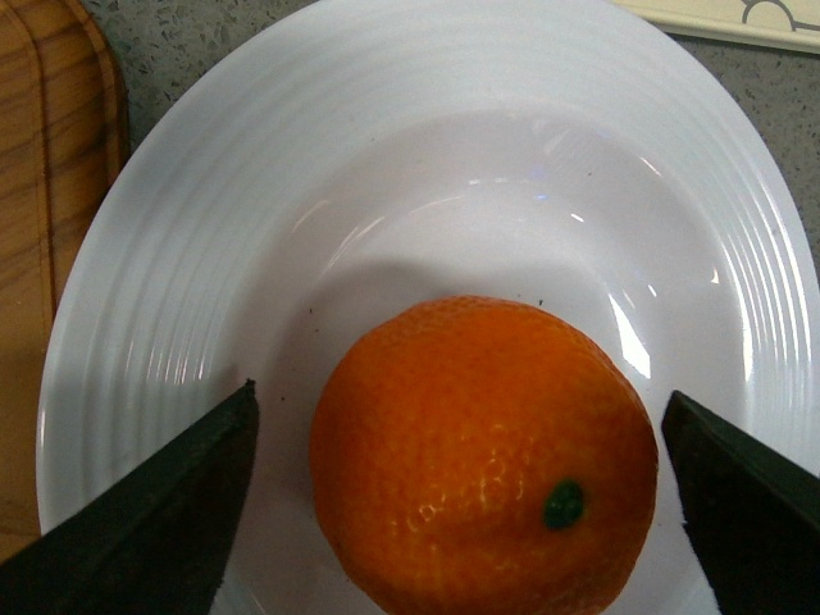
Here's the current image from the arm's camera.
### Robot, is the wooden board at pixel (40, 255) under 17 cm from your finger tips?
Yes.

### Robot, is the plate at pixel (165, 255) under 2.6 cm from your finger tips?
No.

### Robot, is the orange at pixel (481, 455) under 4 cm from your finger tips?
Yes.

